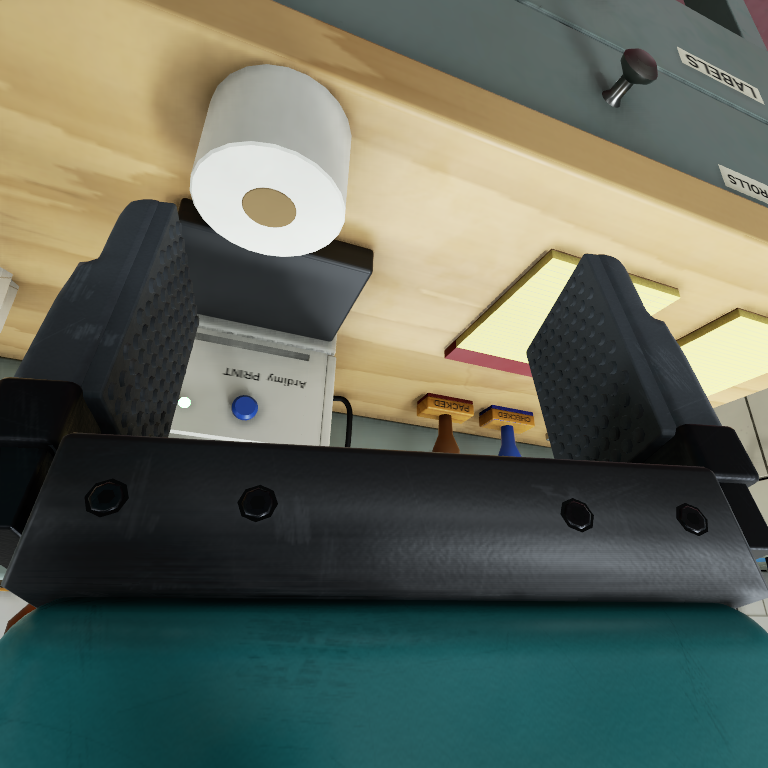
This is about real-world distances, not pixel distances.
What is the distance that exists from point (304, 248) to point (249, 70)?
7.9 centimetres

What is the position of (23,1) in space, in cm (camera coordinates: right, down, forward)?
(-14.4, -15.3, 19.7)

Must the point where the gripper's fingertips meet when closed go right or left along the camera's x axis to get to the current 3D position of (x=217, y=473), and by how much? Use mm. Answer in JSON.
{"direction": "left", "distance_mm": 20}

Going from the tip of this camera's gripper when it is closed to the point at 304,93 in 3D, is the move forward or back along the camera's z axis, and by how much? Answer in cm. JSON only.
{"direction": "forward", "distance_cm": 8.6}

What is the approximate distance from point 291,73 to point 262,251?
0.08m

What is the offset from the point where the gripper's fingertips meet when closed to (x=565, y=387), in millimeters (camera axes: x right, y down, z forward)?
(46, 26, -5)

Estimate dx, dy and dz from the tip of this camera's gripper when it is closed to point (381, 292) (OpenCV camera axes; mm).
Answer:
(-1, -44, 240)

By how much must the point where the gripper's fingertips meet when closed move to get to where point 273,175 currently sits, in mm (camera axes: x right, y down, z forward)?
(-46, -64, 81)

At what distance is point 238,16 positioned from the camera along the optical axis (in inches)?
8.47

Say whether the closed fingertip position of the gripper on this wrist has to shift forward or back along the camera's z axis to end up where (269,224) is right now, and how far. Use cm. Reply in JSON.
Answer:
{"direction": "forward", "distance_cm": 10.7}

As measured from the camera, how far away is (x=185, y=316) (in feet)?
0.40

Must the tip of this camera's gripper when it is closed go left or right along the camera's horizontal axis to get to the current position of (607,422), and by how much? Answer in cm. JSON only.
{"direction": "right", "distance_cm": 4.9}

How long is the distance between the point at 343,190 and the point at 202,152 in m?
0.06

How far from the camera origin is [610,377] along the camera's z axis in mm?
107

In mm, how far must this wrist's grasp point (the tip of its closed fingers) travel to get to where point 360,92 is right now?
148

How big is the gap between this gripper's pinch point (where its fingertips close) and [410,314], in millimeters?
269

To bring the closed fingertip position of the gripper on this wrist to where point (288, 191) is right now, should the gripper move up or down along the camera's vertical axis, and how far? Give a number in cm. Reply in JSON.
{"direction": "up", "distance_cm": 6.0}

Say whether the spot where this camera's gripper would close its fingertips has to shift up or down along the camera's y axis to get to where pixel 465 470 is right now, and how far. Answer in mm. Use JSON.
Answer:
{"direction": "down", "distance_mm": 37}

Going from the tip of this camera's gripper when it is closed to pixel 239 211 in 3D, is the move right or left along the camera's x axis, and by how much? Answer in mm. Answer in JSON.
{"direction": "left", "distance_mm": 66}

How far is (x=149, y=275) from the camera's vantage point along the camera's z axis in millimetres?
94
